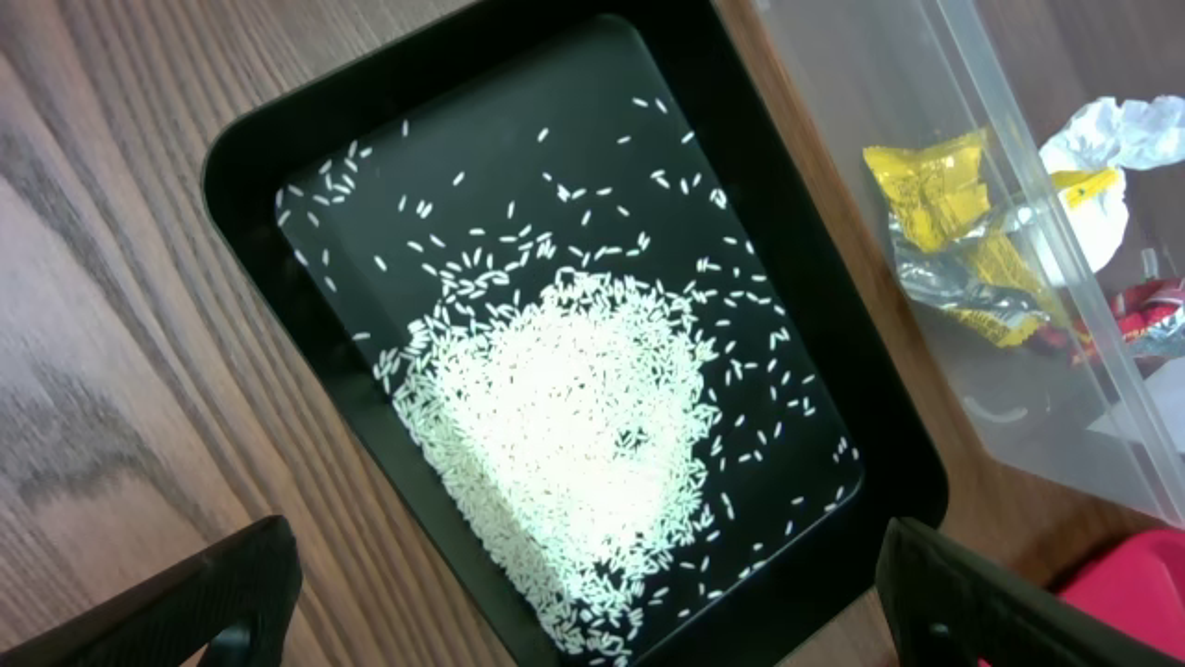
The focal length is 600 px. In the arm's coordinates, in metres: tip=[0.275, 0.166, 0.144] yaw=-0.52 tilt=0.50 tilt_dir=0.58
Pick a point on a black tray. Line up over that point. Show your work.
Black tray: at (447, 80)
Spot straight below the gripper: (499, 412)
Error right in the image ~ -0.022 m
Error up in the image ~ 0.128 m
Image right, in the arm's axes = (cos(yaw), sin(yaw)) = (cos(-0.52), sin(-0.52)) = (0.868, -0.497)
Image up, in the arm's axes = (-sin(yaw), cos(yaw)) = (0.497, 0.868)
Move = error right * image right + error up * image up = -0.022 * (0.868, -0.497) + 0.128 * (0.497, 0.868) = (0.045, 0.122) m
Goal = tip + move = (0.275, 0.166) + (0.045, 0.122) = (0.320, 0.288) m
Length of the move = sqrt(0.045**2 + 0.122**2) = 0.130 m
Lined up to begin with (within 0.02 m)? 0.130 >= 0.02, so no
